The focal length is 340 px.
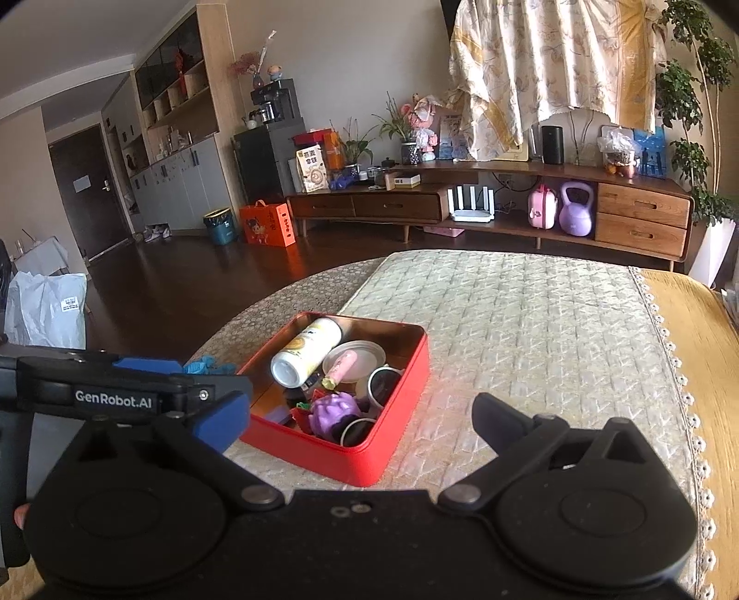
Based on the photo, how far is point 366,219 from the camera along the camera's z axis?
2.086 m

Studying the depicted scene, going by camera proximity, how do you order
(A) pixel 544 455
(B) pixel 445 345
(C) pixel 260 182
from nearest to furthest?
(A) pixel 544 455, (B) pixel 445 345, (C) pixel 260 182

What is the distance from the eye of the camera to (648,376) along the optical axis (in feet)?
1.023

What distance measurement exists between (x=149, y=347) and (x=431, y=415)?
5.806 feet

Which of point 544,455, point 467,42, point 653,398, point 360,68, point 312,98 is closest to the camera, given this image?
point 544,455

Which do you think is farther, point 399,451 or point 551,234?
point 551,234

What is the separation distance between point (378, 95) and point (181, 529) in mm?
2332

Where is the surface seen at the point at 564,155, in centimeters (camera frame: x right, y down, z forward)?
(110.3, -86.9, 149.6)

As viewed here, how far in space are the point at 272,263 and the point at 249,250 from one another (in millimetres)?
425

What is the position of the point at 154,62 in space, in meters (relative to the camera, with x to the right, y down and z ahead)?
(-2.241, -2.729, 2.438)

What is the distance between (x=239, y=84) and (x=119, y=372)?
313.7cm

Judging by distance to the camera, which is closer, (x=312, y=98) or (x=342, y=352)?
(x=342, y=352)

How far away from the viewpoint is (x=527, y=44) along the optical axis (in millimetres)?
1164

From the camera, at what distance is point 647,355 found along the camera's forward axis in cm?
33.9

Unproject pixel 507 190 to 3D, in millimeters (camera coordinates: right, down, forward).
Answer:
(845, -727, 1791)

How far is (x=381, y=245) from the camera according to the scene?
2081 mm

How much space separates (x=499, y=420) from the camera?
0.103m

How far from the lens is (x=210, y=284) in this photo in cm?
214.1

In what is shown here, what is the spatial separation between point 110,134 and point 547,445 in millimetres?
5759

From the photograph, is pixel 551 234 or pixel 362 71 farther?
pixel 362 71

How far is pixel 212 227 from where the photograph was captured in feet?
8.885

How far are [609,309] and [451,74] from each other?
162.9cm

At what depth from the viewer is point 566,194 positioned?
1393 mm
